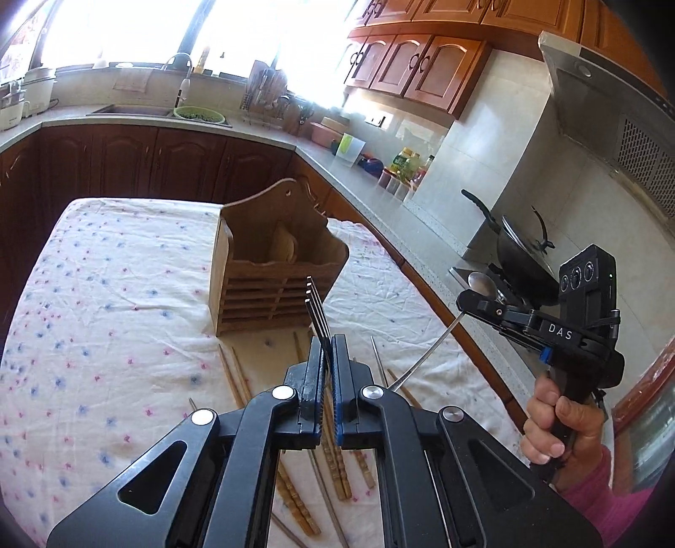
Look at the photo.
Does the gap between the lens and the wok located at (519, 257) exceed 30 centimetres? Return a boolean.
True
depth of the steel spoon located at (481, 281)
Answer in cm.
21.1 centimetres.
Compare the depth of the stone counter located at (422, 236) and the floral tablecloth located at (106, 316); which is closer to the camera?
Closer: the floral tablecloth
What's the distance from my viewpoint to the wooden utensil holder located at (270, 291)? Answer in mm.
Looks like 291 millimetres.
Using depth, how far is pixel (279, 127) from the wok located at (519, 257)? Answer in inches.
Best guess: 60.9 inches.
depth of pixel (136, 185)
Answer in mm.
The depth is 982 millimetres.
